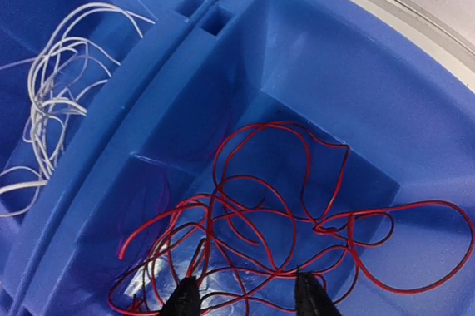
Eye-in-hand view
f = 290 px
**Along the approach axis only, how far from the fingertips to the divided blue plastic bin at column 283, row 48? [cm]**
7.6 cm

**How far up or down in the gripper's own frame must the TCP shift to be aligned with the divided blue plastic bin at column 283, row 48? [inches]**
up: 2.8 in

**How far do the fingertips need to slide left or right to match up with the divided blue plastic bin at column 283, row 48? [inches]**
right: 0.7 in

